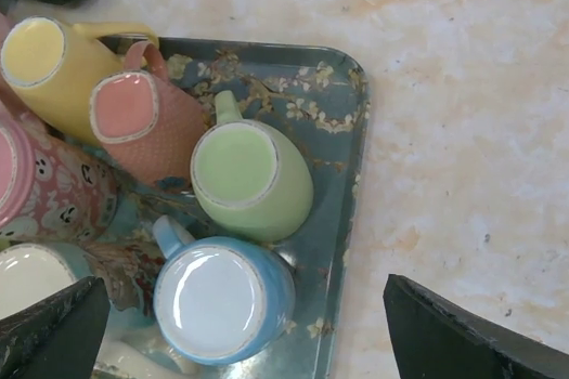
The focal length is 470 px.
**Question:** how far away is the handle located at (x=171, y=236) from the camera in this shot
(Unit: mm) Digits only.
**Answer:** 325

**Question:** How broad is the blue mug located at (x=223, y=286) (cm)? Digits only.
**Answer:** 8.8

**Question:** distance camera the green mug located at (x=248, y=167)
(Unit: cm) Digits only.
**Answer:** 28.8

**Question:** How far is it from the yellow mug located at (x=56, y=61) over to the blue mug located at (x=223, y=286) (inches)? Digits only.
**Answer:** 7.7

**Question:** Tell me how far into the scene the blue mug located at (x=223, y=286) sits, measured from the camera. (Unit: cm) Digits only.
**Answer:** 29.5

